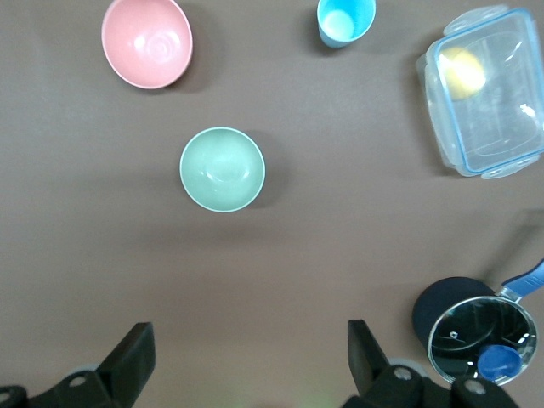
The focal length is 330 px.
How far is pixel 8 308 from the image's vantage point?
650mm

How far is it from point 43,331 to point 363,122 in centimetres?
73.5

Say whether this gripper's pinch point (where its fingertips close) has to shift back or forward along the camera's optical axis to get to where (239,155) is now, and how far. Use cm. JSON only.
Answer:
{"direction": "forward", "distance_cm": 39.3}

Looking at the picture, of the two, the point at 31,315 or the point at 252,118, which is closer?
the point at 252,118

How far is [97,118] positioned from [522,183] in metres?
0.73

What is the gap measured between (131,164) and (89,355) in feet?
1.35

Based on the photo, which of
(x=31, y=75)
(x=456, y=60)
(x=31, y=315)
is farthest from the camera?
(x=31, y=315)

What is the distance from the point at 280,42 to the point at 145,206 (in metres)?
0.36

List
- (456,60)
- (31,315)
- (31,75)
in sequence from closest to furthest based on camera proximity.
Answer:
1. (456,60)
2. (31,75)
3. (31,315)

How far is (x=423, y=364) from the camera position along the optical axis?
0.64 metres

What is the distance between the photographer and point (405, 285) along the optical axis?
60.3 centimetres

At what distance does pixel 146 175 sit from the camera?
0.58m

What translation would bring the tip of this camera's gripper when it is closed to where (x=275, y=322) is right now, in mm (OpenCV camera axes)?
(14, 166, 468)

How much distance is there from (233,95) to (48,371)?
26.85 inches

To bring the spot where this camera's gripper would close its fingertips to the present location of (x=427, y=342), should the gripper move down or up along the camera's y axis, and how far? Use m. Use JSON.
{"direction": "down", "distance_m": 0.169}

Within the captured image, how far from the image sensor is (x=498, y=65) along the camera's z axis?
1.622ft

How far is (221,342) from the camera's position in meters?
0.65

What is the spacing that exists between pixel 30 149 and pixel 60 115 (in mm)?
88

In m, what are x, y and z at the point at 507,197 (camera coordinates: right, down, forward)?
(0.399, -0.013, 0.558)

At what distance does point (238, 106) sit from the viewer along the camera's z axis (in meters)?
0.55

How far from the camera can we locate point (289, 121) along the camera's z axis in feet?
1.80

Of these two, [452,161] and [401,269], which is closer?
[452,161]

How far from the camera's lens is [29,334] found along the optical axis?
0.66 m

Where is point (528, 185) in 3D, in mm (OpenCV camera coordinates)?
(430, -33, 552)

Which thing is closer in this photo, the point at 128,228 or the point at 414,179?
the point at 414,179

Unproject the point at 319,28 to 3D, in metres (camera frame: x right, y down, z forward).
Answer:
(0.070, -0.277, 0.511)

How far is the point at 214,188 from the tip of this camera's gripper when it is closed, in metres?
0.42
